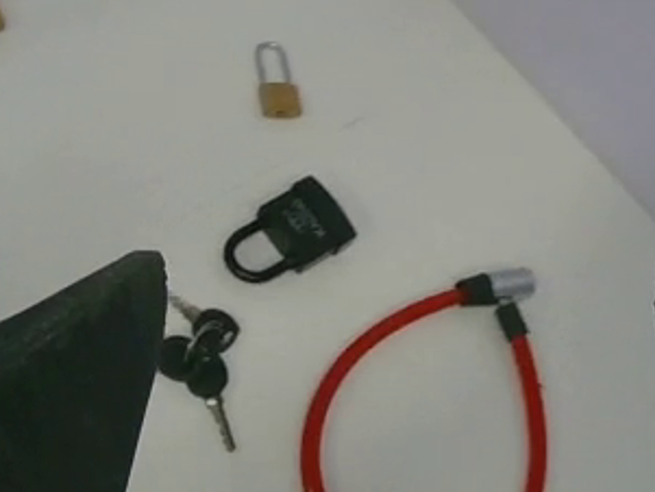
Prompt: Depth of the surface at (619,57) from the viewer (cm)?
Response: Its depth is about 68.4 centimeters.

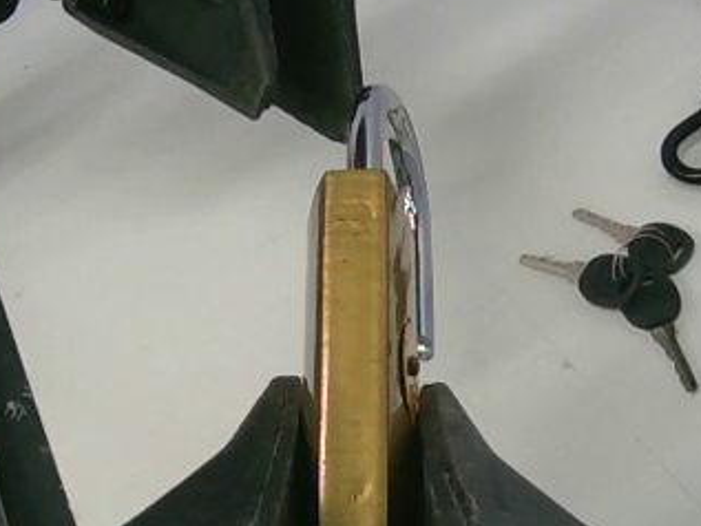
Prompt: Depth of the surface at (253,217) from the viewer (cm)?
Response: Its depth is about 50.9 centimeters.

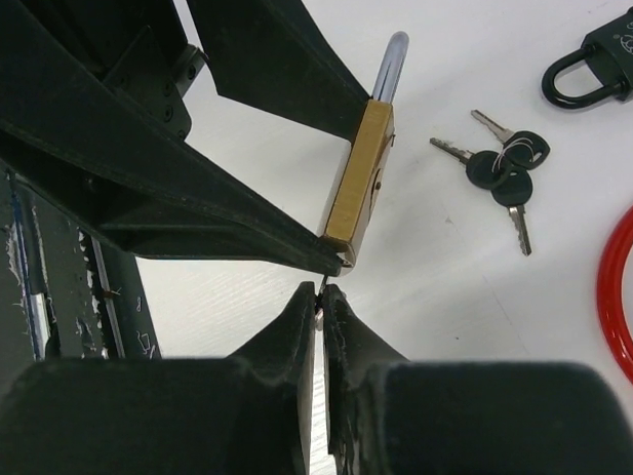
Prompt: Depth of the surface at (546,84) from the viewer (cm)?
Response: Its depth is about 28.1 centimeters.

